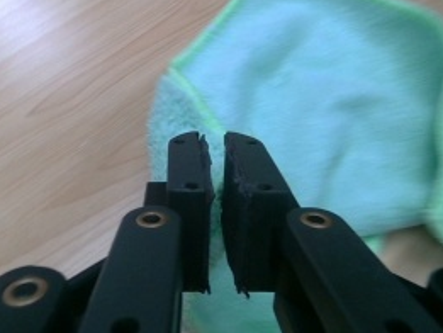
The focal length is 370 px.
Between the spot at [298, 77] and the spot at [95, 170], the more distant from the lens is the spot at [298, 77].
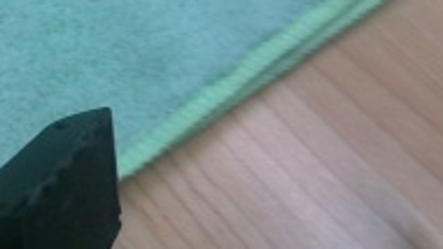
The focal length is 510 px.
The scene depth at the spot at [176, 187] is 0.137 meters.
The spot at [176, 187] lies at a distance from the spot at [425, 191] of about 0.066 meters.
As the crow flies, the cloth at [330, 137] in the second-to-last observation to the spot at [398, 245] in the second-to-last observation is 0.059 meters.
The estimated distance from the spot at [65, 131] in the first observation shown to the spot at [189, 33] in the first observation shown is 0.101 meters.
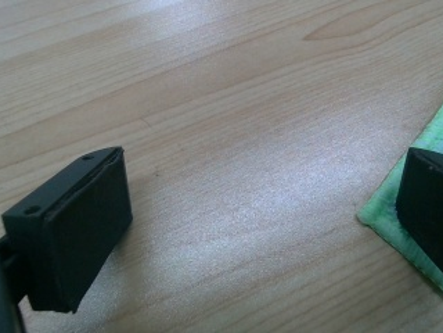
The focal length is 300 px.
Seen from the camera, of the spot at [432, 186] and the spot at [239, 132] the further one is the spot at [239, 132].
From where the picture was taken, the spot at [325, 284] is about 0.088 meters away.
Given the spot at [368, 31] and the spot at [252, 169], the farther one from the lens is the spot at [368, 31].
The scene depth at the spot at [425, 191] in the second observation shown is 0.131 meters.
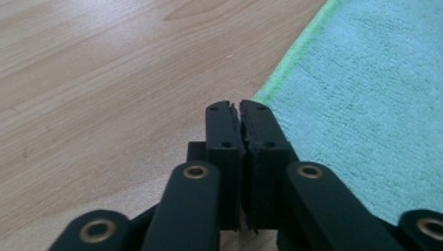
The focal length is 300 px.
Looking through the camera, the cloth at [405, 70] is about 0.135 meters away.
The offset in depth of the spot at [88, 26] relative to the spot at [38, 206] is 0.042 meters.
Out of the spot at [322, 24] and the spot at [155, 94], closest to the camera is the spot at [155, 94].
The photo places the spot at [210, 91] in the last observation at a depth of 0.126 meters.
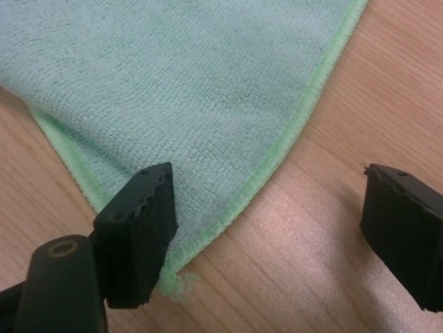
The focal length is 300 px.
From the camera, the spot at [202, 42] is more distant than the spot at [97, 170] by 0.024 meters.
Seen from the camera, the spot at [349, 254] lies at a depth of 0.100 meters.
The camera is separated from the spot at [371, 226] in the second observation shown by 0.128 meters.
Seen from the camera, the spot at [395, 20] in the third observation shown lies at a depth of 0.132 meters.
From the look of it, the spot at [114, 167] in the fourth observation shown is 0.108 meters from the camera.
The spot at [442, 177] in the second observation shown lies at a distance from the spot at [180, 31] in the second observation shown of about 0.085 meters.
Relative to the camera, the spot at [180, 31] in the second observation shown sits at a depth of 0.152 meters.
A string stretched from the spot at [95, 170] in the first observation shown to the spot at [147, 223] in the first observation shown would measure 0.121 meters.
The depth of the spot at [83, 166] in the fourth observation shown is 0.108 meters.
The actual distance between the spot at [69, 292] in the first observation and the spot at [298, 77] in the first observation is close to 0.181 meters.
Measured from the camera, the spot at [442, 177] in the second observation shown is 0.133 meters away.
